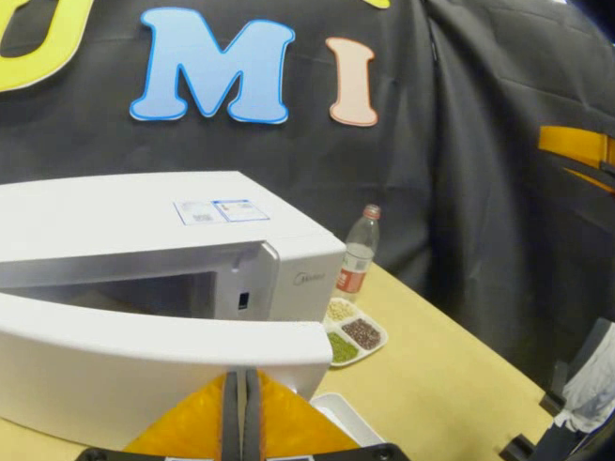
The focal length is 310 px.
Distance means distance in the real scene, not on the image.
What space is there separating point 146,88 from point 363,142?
0.59 metres

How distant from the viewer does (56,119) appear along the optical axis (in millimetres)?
375

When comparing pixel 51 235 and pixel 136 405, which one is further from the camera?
pixel 51 235

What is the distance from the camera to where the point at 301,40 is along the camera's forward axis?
60.4cm

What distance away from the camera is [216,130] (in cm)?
59.1

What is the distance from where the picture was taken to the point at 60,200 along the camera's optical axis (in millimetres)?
254

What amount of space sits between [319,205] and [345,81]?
39.7 cm

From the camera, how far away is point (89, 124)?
0.42 m

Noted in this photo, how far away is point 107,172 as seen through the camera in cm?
48.5

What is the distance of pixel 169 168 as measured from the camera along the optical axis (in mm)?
566

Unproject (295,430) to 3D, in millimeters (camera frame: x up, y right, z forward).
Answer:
(-79, 1, 84)

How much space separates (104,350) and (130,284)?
300 mm

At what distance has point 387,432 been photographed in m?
0.33

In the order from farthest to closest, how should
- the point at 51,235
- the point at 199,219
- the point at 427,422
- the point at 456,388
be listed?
the point at 456,388
the point at 427,422
the point at 199,219
the point at 51,235

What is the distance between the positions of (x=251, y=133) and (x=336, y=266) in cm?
48.2

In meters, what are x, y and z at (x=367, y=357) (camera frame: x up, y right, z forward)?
(-0.247, 0.116, 0.479)

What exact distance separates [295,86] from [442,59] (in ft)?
1.89

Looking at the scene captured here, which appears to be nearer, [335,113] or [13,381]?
[13,381]

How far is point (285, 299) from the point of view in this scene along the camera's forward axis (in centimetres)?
26.8

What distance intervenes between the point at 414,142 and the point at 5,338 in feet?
3.42

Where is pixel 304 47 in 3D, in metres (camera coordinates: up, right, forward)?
(0.511, 0.024, 0.616)

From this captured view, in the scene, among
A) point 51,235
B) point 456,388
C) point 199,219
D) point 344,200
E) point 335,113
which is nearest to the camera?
point 51,235
